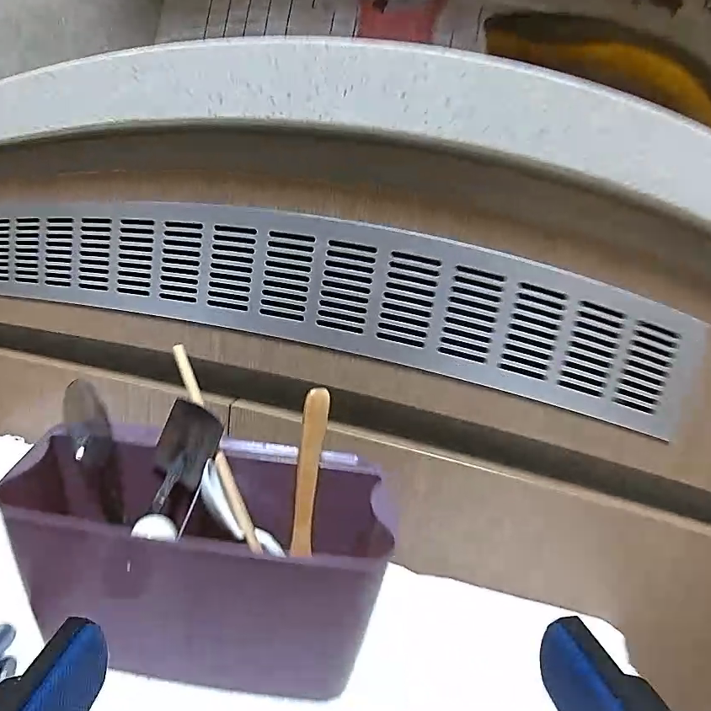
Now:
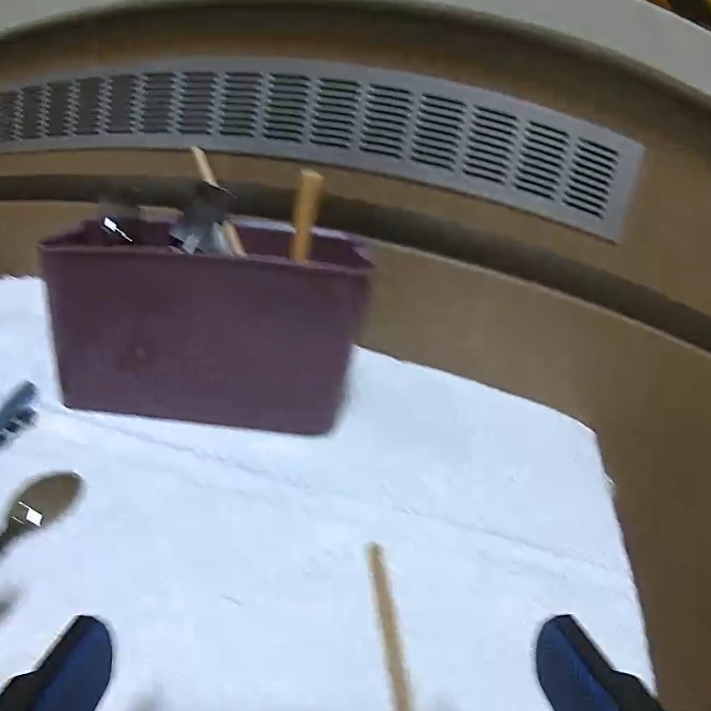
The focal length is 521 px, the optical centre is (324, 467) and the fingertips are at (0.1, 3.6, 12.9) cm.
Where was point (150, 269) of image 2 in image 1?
[128, 550]
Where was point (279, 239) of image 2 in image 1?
[280, 474]
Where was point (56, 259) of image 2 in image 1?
[19, 527]
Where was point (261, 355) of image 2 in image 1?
[261, 638]
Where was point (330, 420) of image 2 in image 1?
[339, 688]
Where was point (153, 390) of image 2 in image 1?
[140, 649]
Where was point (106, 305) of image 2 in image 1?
[79, 570]
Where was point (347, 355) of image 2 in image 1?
[360, 636]
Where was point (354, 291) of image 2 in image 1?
[365, 582]
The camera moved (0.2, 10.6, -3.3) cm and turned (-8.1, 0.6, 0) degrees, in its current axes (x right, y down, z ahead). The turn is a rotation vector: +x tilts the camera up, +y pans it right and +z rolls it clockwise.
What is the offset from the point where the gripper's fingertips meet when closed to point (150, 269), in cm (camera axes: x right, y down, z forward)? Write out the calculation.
In image 1: (128, 550)
Lens distortion: too large to triangulate
Estimated depth ≈ 24.0 cm
Right of the camera ≈ -8.8 cm
Down from the camera ≈ -10.1 cm
Offset = (right, down, depth) − fingertips = (-8.8, -10.1, 24.0) − (0.1, 3.6, 12.9) = (-8.9, -13.7, 11.1) cm
Would the fingertips close on that exact spot? no
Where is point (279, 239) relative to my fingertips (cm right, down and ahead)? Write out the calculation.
In image 1: (280, 474)
Lens distortion: too large to triangulate
Estimated depth ≈ 30.0 cm
Right of the camera ≈ -2.8 cm
Down from the camera ≈ -14.1 cm
Offset = (right, down, depth) − fingertips = (-2.8, -14.1, 30.0) − (0.1, 3.6, 12.9) = (-2.9, -17.7, 17.1) cm
Would the fingertips close on that exact spot? no
